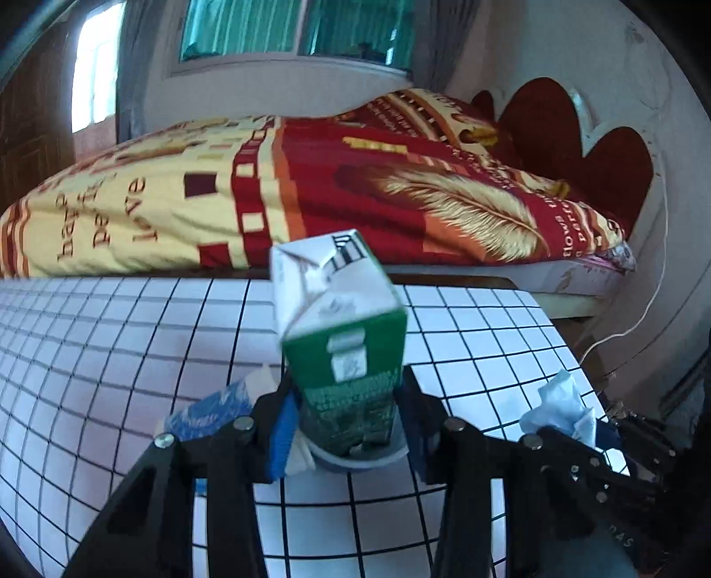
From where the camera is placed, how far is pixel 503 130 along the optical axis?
3.249ft

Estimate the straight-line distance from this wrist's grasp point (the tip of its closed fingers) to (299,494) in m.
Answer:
0.098

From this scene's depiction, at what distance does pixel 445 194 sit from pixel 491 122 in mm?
1124

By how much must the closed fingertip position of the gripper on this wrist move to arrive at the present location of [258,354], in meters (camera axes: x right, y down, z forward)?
(-0.078, 0.011, 0.097)

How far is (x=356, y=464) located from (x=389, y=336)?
0.082m

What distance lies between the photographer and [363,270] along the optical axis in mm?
86

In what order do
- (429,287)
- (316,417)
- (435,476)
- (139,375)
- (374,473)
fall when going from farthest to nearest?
(429,287), (139,375), (374,473), (316,417), (435,476)

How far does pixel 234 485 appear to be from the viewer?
0.052 meters

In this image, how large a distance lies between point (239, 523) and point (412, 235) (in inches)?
13.91

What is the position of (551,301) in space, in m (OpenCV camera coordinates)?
(0.523, -0.005, 0.553)

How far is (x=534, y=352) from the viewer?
0.263 meters

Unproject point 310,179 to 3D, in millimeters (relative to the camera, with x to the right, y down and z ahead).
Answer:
(-49, -160, 326)

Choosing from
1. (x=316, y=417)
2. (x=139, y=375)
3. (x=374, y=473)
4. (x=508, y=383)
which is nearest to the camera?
(x=316, y=417)

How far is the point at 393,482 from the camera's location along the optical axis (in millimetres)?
157

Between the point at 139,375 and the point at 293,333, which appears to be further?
the point at 139,375

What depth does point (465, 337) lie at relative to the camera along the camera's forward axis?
27.3cm

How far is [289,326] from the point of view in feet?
0.237

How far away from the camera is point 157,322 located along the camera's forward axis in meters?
0.231

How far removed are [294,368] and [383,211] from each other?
0.969 ft

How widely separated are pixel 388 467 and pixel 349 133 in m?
0.754

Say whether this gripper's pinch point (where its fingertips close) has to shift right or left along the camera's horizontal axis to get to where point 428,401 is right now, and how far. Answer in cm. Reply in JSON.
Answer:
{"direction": "right", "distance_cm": 2.9}

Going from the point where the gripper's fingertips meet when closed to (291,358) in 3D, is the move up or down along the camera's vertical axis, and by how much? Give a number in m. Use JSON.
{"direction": "up", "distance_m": 0.019}

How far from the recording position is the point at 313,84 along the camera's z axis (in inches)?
49.18

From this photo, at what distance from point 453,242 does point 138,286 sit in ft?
1.390

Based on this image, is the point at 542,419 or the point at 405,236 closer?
the point at 542,419

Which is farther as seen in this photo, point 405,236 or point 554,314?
point 554,314

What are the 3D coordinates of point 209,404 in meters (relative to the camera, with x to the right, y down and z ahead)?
(-0.078, 0.057, 0.132)
